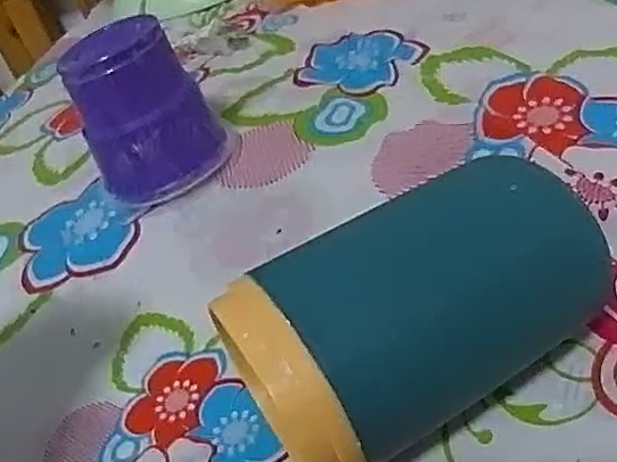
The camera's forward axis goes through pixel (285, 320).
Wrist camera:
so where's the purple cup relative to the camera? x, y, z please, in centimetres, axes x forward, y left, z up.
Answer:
(30.9, 6.0, 9.4)
